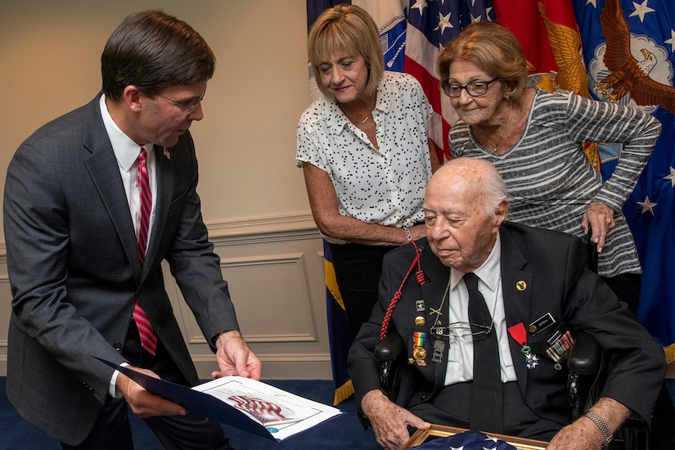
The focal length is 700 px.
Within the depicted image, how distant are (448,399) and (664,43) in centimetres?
201

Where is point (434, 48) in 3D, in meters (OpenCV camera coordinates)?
(0.49, -0.89, 3.52)

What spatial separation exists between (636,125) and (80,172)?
1838 millimetres

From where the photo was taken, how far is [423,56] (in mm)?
3518

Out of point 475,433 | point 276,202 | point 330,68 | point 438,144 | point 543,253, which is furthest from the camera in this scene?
point 276,202

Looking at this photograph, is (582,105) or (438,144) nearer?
(582,105)

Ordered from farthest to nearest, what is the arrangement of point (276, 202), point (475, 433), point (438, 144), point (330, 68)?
point (276, 202), point (438, 144), point (330, 68), point (475, 433)

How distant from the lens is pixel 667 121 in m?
3.26

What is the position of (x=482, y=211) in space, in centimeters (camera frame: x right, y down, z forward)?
(44, -4, 212)

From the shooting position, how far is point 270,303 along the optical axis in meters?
4.46

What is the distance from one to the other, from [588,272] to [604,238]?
0.21 m

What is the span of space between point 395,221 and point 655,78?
4.76 ft

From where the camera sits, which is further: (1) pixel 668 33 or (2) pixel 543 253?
(1) pixel 668 33

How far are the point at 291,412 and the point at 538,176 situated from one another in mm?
1258

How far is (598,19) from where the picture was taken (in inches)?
128

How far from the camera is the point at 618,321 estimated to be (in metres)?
2.08

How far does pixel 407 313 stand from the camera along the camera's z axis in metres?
2.31

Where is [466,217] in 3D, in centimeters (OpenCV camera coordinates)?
(39, -2, 212)

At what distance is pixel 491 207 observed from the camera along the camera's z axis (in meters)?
2.13

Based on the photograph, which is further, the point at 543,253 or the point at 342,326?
the point at 342,326

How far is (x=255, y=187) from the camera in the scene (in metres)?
4.34

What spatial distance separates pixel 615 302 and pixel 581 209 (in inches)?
17.4

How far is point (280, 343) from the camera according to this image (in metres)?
4.50
